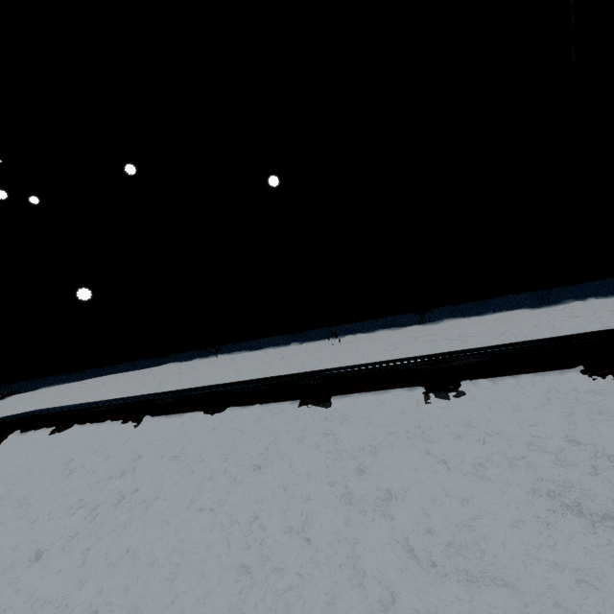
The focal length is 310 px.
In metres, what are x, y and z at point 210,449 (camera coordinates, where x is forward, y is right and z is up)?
(2.20, -0.69, -1.02)

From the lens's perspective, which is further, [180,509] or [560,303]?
[560,303]

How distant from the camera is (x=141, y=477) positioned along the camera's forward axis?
2117mm

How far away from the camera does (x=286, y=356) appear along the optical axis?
3441mm

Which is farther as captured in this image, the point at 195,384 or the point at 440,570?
the point at 195,384

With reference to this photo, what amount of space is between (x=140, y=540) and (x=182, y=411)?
120 centimetres

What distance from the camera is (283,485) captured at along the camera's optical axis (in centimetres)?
173

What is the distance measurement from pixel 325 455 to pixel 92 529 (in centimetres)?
143

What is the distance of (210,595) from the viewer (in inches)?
50.8

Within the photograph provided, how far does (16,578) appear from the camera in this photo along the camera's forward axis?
5.31 ft

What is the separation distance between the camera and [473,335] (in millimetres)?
2736

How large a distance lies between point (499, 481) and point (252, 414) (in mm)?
1690

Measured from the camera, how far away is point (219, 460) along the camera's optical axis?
82.0 inches

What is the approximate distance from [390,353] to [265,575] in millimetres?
1907

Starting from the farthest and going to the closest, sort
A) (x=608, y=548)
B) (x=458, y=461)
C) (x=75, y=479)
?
(x=75, y=479)
(x=458, y=461)
(x=608, y=548)

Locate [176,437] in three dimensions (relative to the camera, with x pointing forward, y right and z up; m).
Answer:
(2.47, -1.05, -1.05)

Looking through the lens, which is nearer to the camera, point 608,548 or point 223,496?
point 608,548

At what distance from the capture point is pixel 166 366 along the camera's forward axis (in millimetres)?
4480

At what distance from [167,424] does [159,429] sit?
0.07 metres

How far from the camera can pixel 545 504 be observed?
4.24ft

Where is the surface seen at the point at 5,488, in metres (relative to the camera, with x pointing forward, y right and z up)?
(2.40, -2.36, -1.42)

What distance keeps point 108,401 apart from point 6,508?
100 centimetres

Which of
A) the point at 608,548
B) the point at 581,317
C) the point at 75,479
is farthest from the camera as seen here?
the point at 581,317
